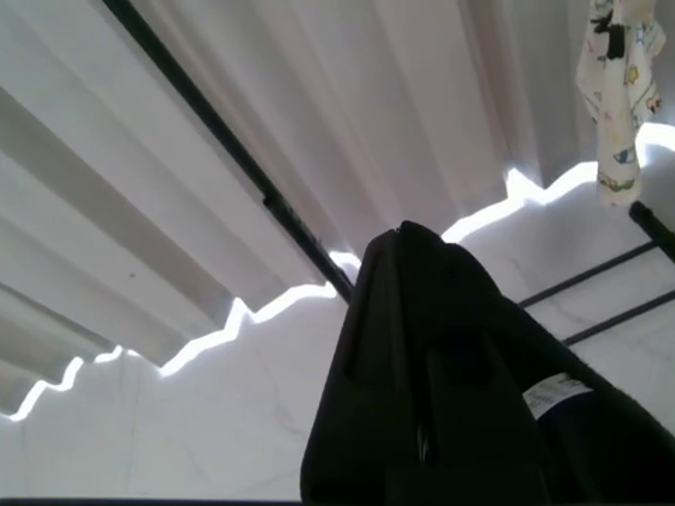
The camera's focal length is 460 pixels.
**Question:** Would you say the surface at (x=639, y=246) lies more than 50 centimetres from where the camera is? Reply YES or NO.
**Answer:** YES

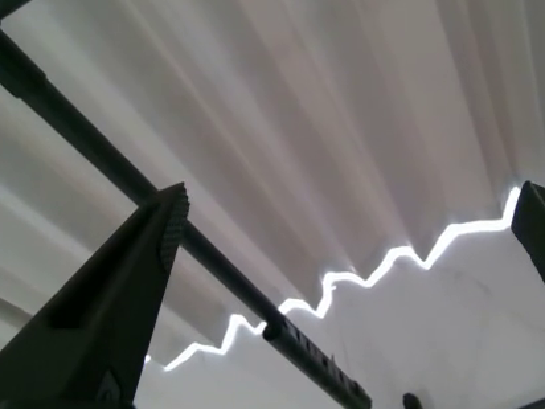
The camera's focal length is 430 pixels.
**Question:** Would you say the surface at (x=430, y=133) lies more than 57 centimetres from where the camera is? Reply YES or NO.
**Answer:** YES

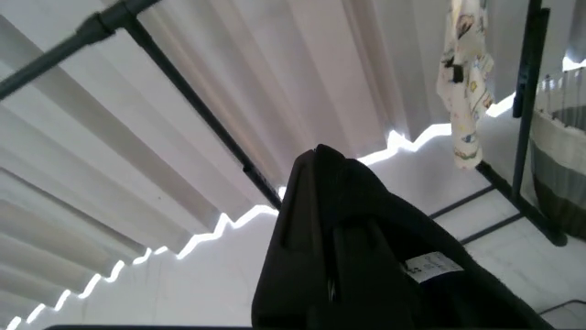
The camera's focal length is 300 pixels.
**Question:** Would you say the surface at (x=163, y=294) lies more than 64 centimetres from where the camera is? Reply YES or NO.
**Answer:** YES

